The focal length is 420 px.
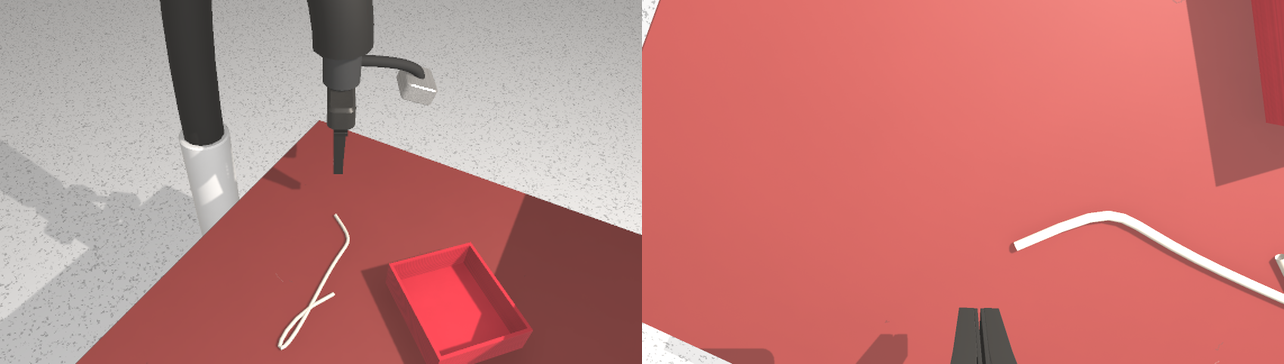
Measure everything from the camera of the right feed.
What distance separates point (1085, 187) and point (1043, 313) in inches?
3.00

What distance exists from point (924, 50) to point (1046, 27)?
0.058 metres

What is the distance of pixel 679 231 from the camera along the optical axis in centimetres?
22.2

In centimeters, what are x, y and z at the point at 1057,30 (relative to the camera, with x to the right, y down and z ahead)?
(4.4, -7.1, 19.4)

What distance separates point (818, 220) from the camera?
220 millimetres

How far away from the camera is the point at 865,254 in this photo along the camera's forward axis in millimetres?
225

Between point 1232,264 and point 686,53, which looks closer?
point 686,53

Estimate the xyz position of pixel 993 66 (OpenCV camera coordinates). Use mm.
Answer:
(14, -55, 199)

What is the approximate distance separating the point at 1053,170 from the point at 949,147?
2.15 inches

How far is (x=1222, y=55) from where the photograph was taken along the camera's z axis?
0.197 meters

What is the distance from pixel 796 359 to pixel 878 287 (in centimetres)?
6.9

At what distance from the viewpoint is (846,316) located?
23.5 cm

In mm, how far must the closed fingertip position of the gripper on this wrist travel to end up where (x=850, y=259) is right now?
100

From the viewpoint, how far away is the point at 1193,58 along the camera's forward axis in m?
0.198

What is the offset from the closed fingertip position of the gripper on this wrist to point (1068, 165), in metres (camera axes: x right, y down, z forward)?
(0.048, -0.060, 0.061)

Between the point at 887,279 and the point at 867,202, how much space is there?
45 millimetres

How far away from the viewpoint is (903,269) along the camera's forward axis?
8.96 inches

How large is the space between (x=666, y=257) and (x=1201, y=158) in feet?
0.938

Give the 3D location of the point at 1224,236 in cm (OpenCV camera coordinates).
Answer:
(13.9, 2.9, 22.2)

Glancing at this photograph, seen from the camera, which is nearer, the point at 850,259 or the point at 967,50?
the point at 967,50

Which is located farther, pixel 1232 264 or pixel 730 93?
pixel 1232 264

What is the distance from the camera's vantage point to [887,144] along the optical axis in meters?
0.209

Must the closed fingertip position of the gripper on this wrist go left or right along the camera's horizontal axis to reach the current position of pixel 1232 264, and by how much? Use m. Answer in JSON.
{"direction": "right", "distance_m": 0.141}

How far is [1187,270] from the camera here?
0.228 meters
